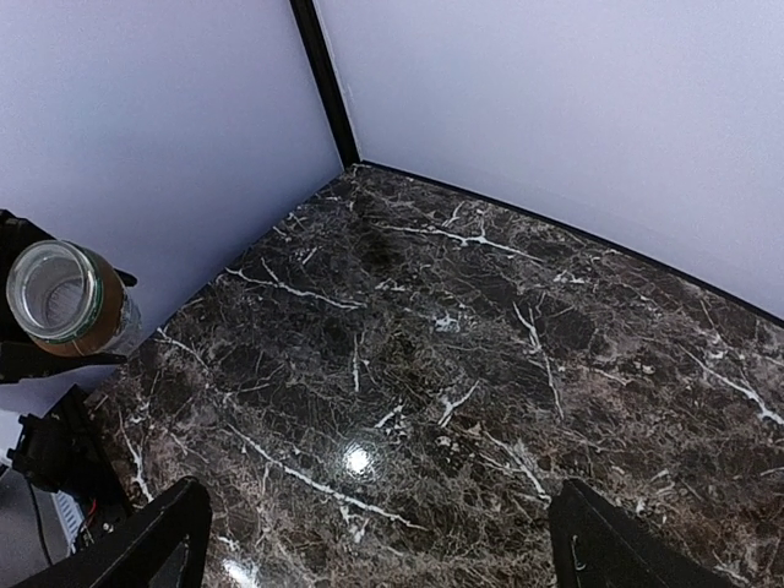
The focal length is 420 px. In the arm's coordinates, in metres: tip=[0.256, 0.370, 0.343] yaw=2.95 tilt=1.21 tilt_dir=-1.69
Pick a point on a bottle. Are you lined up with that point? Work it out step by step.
Bottle: at (69, 300)
Going straight down, the gripper lands at: (452, 584)
Gap right in the picture: about -0.117 m
Gap up in the picture: about 0.063 m
Picture right, in the arm's axes = (cos(yaw), sin(yaw)) = (cos(2.95), sin(2.95)) = (-0.982, 0.190)
Picture up, in the arm's axes = (-sin(yaw), cos(yaw)) = (-0.190, -0.982)
Move = gap right * picture right + gap up * picture up = -0.117 * (-0.982, 0.190) + 0.063 * (-0.190, -0.982) = (0.103, -0.084) m
New position = tip + move = (0.256, 0.370) + (0.103, -0.084) = (0.359, 0.286) m
Distance to move = sqrt(0.103^2 + (-0.084)^2) = 0.133 m
Lined up (within 0.02 m)? 0.133 >= 0.02, so no
